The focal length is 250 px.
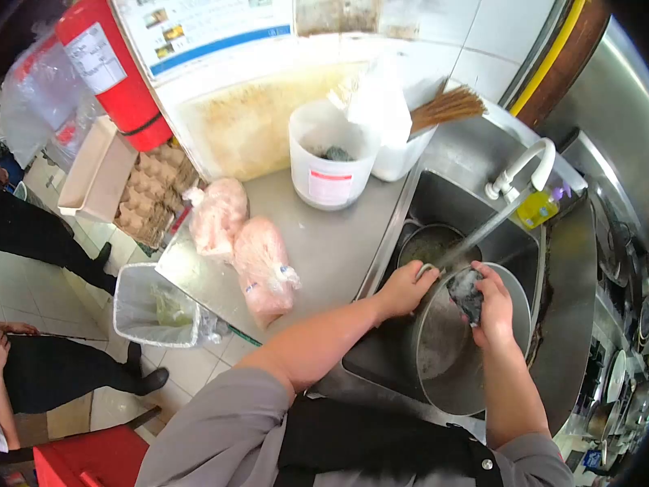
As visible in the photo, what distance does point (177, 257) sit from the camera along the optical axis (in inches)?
18.01

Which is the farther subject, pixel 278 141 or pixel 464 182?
pixel 464 182

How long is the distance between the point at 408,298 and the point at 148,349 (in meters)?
1.38

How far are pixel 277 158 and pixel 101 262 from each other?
1527mm

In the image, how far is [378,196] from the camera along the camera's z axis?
544 millimetres

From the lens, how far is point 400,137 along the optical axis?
43.2 cm

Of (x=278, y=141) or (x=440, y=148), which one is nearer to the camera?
(x=278, y=141)

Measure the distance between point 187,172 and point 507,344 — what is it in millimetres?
770

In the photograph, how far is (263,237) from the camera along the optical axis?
0.40 meters

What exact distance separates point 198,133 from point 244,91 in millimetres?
109

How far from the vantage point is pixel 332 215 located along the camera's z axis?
52.6 cm

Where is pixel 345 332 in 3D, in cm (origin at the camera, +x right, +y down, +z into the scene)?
(3.3, 13.6, 36.5)

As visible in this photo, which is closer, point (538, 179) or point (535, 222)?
point (538, 179)

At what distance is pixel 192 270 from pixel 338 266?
0.29 m

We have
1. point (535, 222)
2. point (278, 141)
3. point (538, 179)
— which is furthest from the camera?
point (535, 222)

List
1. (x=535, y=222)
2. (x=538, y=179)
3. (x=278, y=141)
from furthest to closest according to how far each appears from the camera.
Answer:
(x=535, y=222)
(x=278, y=141)
(x=538, y=179)

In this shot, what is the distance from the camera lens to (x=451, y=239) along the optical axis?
0.74m

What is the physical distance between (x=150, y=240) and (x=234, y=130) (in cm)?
38.7

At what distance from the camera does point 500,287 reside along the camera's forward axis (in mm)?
305

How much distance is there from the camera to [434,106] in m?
0.41

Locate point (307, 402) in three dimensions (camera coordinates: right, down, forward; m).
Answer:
(-0.027, 0.282, 0.378)

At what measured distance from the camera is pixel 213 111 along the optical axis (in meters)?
0.33

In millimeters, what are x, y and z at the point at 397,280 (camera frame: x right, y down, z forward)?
(125, 63, 415)
